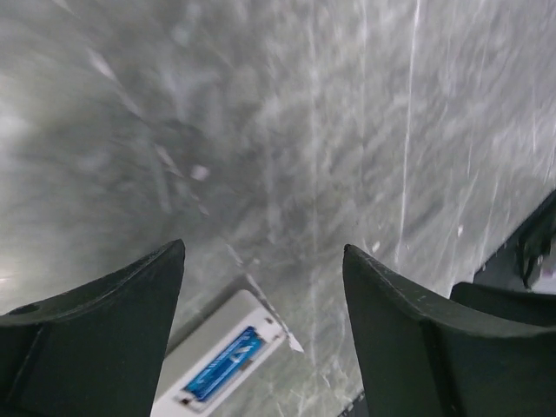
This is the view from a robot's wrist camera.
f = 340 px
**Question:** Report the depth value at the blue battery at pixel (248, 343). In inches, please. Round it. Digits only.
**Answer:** 7

